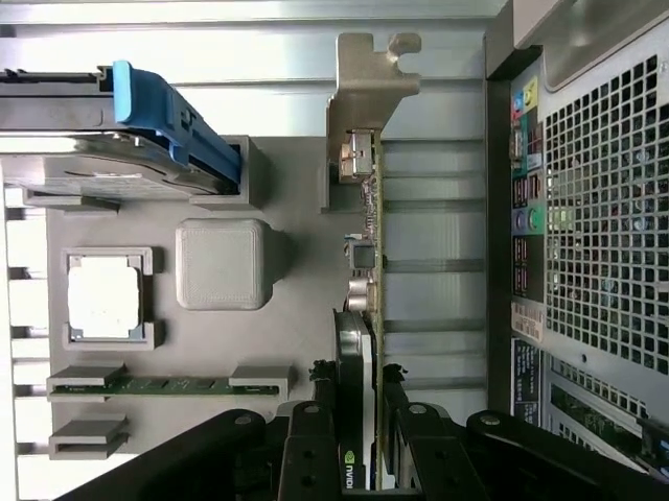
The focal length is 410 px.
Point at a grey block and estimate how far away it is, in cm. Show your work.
Pixel: (221, 262)
Opposite edges: (231, 218), (231, 310)
Size in pixels = 310 − 218 = 92 px
Actual size ≈ 2.9 cm
Depth = focal length × actual size ÷ size in pixels = 410 × 2.9 ÷ 92 = 12.9 cm
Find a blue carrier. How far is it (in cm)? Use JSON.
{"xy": [167, 116], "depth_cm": 12.1}
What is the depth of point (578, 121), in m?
0.19
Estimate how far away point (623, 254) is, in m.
0.16
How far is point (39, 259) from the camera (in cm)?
27.3
